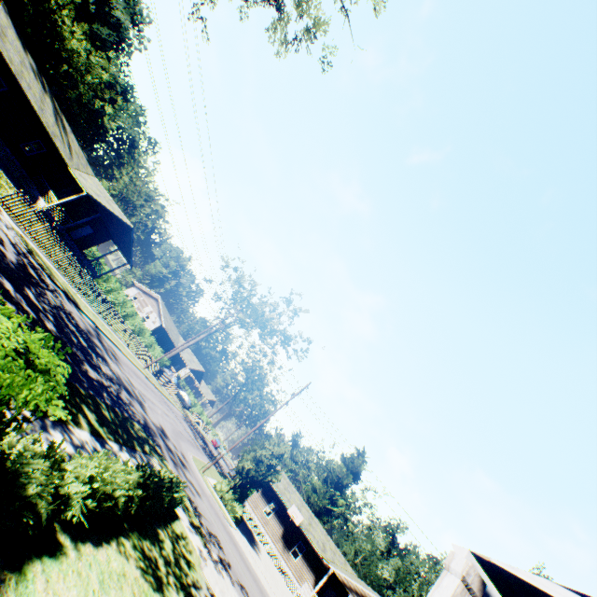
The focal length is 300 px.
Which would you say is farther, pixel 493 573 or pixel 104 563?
pixel 104 563

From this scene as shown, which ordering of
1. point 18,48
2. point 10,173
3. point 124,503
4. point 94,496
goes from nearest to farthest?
point 94,496
point 124,503
point 18,48
point 10,173

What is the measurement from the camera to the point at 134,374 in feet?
76.3

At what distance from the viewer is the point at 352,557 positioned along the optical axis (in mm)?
71562

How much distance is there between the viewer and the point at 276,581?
87.8 ft

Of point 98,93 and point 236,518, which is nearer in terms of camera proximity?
point 236,518

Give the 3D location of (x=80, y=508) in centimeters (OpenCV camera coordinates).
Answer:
(-389, 376, 534)

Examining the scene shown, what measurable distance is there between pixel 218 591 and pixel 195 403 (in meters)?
62.7

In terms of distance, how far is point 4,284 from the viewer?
9.41 m

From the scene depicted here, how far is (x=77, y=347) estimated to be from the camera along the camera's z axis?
12883mm

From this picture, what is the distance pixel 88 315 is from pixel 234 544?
1726 centimetres

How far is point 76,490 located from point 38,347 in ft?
9.73

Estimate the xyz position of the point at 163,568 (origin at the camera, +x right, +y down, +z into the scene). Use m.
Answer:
(-3.49, 7.00, 7.74)

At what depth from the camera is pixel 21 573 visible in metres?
3.89

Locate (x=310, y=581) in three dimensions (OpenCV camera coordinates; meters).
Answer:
(1.25, 30.38, 32.03)

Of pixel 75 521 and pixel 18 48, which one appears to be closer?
pixel 75 521

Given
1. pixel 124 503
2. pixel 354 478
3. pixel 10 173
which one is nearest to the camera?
pixel 124 503

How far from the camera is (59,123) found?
2884cm

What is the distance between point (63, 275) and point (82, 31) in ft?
191

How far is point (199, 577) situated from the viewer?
967 cm

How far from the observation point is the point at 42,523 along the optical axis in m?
4.46

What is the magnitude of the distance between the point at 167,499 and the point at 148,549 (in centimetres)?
173

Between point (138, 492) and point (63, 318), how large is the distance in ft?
33.2
